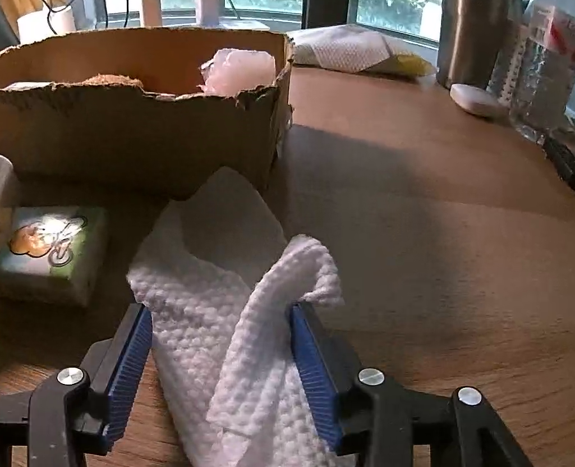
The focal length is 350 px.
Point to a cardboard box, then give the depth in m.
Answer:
(113, 133), 0.148 m

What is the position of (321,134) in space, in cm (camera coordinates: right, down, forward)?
(2.7, -7.3, 25.1)

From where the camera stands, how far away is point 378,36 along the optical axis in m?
0.368

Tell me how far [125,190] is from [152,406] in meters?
0.124

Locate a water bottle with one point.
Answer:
(551, 44)

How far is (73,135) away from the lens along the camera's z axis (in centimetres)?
15.0

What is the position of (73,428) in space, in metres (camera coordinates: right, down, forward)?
(-0.043, 0.043, 0.055)

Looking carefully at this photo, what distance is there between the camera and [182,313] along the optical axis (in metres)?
0.124

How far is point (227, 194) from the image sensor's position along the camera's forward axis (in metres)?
0.161

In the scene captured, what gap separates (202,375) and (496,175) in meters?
0.259

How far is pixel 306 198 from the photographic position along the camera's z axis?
7.72 inches

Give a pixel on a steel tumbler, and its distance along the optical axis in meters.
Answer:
(472,27), 0.315 meters

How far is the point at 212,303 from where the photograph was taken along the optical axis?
12.9 cm

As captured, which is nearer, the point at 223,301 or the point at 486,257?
the point at 223,301

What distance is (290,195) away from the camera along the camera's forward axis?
196mm

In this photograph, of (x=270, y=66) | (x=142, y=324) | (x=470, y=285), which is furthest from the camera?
(x=270, y=66)

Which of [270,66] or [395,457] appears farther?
[270,66]

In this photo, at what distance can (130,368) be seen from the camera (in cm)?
8.5

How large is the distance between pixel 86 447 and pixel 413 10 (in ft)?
7.261

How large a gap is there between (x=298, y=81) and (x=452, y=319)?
0.274 meters
